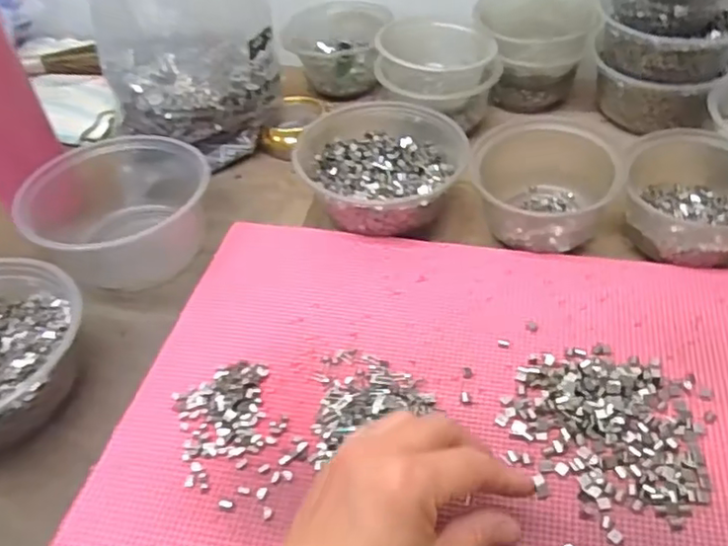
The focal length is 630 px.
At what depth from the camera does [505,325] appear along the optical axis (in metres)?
0.420

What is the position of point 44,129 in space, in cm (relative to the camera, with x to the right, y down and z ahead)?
(-25.6, -11.5, 52.6)

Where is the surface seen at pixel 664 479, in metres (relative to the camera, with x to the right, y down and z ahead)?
(0.165, 0.113, 0.331)

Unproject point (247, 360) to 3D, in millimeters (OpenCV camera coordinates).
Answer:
(-76, 58, 414)

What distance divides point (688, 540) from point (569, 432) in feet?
0.263

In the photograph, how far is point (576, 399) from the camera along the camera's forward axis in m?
0.368

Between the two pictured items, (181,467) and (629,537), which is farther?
(181,467)

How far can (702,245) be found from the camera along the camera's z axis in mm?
435

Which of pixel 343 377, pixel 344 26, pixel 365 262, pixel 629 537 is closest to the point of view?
pixel 629 537

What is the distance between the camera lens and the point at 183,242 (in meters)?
0.521

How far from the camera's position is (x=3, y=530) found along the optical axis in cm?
37.0

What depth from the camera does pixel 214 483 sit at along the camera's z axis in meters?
0.355

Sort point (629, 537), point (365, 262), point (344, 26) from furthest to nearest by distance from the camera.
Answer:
point (344, 26), point (365, 262), point (629, 537)

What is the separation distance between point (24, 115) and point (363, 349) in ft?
1.058

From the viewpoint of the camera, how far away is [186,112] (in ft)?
1.820

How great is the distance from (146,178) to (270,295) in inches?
7.81

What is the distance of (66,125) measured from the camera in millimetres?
653

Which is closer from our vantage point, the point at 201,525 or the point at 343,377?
the point at 201,525

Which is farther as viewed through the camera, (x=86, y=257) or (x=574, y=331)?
(x=86, y=257)

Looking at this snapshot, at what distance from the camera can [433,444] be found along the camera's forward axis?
0.935 ft

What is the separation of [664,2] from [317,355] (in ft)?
1.335

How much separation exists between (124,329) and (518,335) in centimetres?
28.7

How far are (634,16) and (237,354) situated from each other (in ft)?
1.415
